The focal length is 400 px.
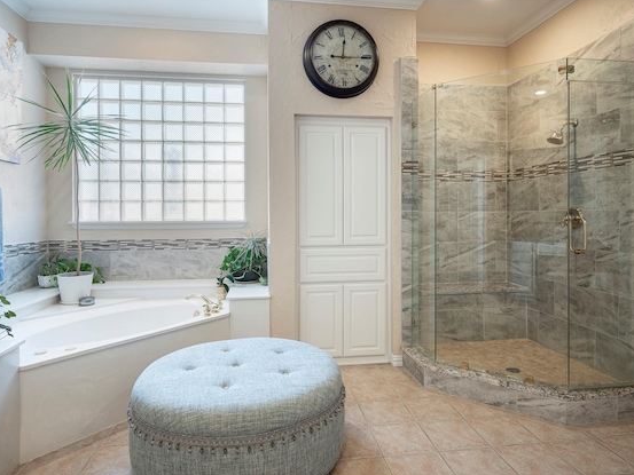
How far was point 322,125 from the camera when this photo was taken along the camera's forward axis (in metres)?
3.03

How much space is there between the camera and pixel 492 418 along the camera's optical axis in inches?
87.9

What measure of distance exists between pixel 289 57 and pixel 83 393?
8.29ft

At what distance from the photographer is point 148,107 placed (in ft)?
11.8

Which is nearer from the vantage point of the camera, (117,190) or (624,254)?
(624,254)

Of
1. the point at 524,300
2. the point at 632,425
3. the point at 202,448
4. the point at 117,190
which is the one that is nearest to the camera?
the point at 202,448

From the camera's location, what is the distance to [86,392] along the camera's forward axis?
2126mm

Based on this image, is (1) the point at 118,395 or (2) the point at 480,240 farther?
(2) the point at 480,240

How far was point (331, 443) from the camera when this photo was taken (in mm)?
1745

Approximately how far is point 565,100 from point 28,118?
3.90 metres

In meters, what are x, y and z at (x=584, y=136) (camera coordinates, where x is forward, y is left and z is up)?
(2.40, -1.61, 0.61)

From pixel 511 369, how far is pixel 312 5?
287cm

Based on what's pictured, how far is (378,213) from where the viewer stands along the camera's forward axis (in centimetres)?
309

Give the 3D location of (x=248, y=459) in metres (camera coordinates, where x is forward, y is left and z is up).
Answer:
(1.53, 0.26, -0.85)

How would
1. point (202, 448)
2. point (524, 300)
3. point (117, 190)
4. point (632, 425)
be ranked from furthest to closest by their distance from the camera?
point (117, 190), point (524, 300), point (632, 425), point (202, 448)

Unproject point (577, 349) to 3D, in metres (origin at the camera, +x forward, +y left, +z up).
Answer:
(2.34, -1.53, -0.66)

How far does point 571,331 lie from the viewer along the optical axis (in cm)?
237

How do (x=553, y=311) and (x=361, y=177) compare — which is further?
(x=361, y=177)

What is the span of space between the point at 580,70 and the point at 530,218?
93cm

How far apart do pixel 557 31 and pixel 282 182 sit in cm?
247

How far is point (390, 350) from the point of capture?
3123 mm

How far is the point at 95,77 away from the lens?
353cm

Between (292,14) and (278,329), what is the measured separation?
2.34m
